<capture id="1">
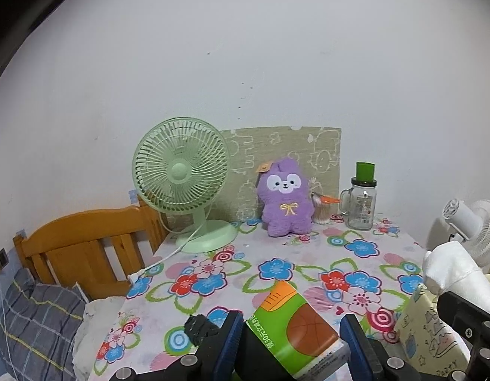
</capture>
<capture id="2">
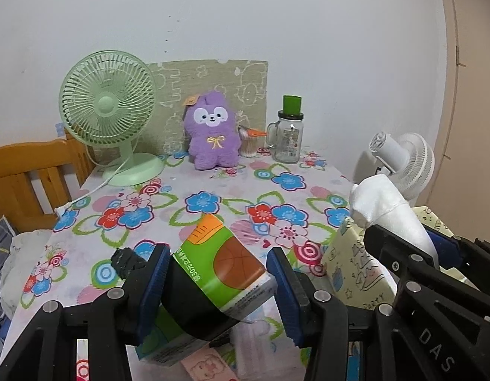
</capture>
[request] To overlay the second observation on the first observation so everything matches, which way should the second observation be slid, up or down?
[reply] down
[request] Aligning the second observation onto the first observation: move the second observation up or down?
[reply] down
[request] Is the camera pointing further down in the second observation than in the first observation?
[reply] yes
